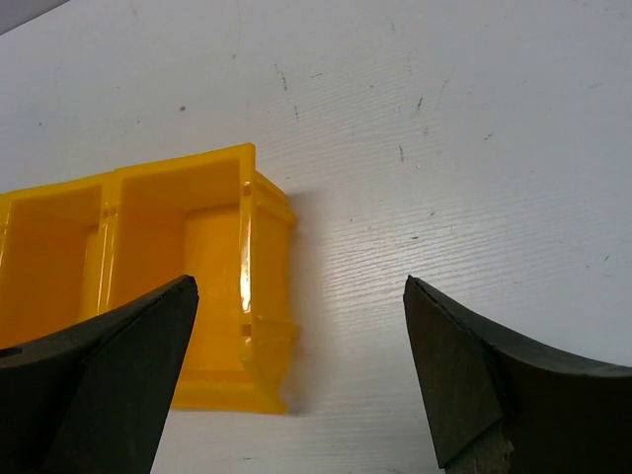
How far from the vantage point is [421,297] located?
0.13m

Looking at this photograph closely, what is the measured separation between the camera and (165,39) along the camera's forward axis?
0.42 metres

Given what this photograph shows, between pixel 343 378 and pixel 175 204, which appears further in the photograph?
pixel 175 204

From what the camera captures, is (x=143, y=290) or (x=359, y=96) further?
(x=359, y=96)

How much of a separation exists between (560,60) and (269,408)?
324mm

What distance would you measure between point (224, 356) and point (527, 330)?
0.23 metres

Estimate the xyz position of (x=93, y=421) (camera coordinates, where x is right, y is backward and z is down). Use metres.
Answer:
(-0.047, -0.081, 0.038)

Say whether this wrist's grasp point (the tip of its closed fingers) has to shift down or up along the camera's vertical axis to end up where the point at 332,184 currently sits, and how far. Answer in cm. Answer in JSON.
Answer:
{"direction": "up", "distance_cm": 6.5}

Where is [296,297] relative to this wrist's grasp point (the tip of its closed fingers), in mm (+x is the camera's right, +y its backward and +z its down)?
(-9, -158, 27)

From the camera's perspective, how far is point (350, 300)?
0.29m

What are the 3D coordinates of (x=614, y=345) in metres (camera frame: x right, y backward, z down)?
(0.182, -0.233, 0.062)

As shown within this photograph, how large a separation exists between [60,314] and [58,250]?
6.0cm

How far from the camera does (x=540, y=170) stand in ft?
0.88

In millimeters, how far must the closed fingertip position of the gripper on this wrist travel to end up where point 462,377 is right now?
73

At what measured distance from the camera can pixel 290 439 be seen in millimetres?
284

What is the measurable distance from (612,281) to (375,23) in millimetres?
274

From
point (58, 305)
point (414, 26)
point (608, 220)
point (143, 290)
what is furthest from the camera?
point (58, 305)

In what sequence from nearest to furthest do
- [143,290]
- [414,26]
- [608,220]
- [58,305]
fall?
[608,220]
[143,290]
[414,26]
[58,305]

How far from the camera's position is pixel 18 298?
0.33 meters

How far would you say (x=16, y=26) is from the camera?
0.52 m

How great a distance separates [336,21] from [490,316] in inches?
11.30

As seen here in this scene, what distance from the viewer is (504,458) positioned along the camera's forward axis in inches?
2.92

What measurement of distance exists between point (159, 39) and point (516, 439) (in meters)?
0.49

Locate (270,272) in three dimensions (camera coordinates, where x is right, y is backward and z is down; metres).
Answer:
(-0.032, -0.268, 0.020)

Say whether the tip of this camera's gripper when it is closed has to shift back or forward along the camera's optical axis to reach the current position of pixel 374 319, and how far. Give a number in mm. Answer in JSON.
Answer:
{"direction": "forward", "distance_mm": 134}

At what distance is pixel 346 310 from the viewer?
0.957 feet

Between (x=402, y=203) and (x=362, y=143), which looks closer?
(x=402, y=203)
